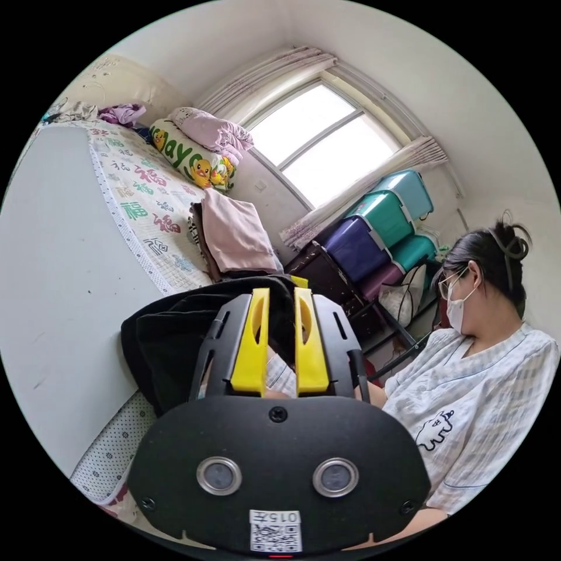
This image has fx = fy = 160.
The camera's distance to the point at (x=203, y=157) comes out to 0.962 metres.
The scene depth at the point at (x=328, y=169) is 1.573 metres.
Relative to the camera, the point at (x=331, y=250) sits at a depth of 1.197 metres.
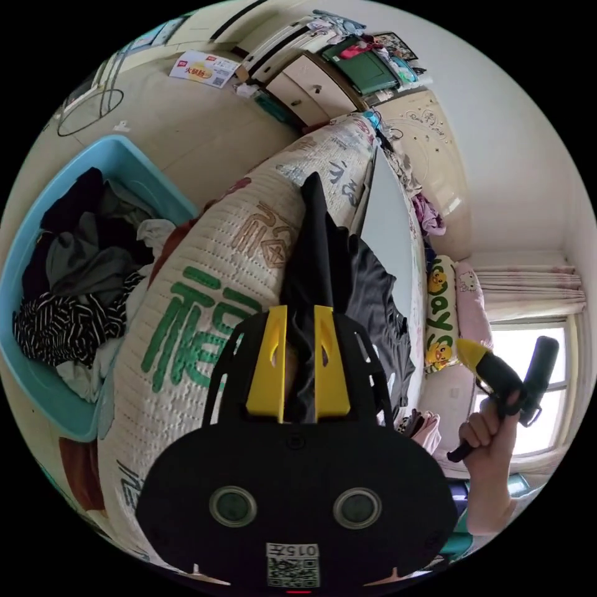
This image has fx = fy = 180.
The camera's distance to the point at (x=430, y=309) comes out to 1.207 metres.
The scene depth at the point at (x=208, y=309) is 0.145 metres.
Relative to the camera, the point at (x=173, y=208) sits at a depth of 0.294 metres.
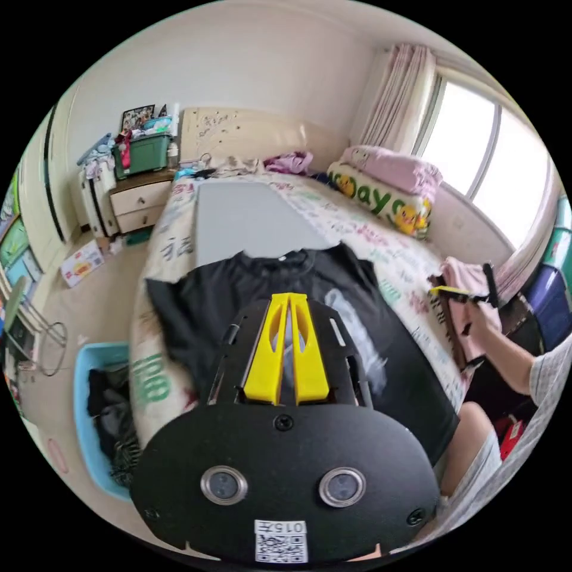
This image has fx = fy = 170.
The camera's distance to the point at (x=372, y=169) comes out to 1.026 metres.
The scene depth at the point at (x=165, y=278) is 0.386 metres.
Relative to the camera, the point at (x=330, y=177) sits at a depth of 1.369 metres.
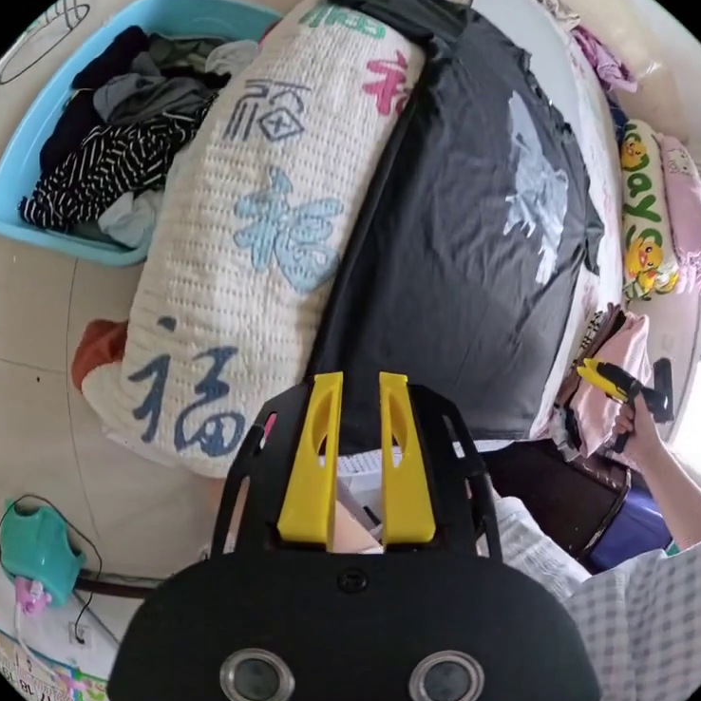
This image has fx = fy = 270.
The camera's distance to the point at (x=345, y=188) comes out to 0.202 metres.
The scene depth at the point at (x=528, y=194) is 0.314 metres.
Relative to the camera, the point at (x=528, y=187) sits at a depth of 0.311 metres.
